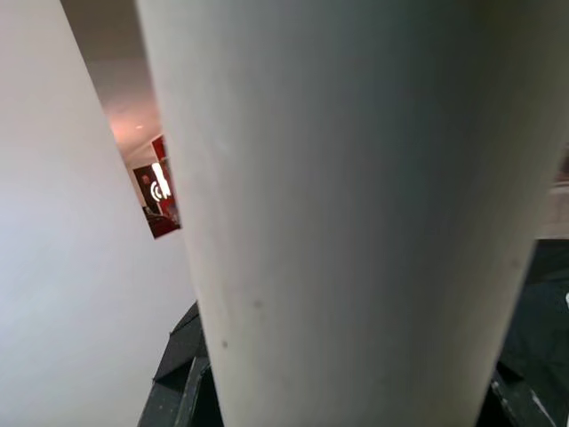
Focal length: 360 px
**Question:** I'd like the distance from the camera to pixel (x=413, y=409).
(a) 119 millimetres
(b) 65 millimetres
**Answer:** b

**Question:** Which is further into the scene, pixel (x=333, y=75) or pixel (x=412, y=400)?
(a) pixel (x=333, y=75)
(b) pixel (x=412, y=400)
**Answer:** b

**Question:** Please estimate how far pixel (x=413, y=409) lies from pixel (x=247, y=49).
(a) 241 millimetres
(b) 461 millimetres
(c) 66 millimetres
(d) 126 millimetres
**Answer:** c

**Question:** From pixel (x=281, y=389), how far is pixel (x=333, y=75)?
(a) 22 millimetres
(b) 81 millimetres
(c) 53 millimetres
(d) 34 millimetres
**Answer:** c

**Question:** Roughly how far is pixel (x=456, y=87) from pixel (x=305, y=176) in the actual scene?
(a) 13 millimetres
(b) 40 millimetres
(c) 23 millimetres
(d) 69 millimetres
**Answer:** c

**Question:** What's the camera depth reading for pixel (x=247, y=49)?
(a) 44 millimetres
(b) 24 millimetres
**Answer:** a

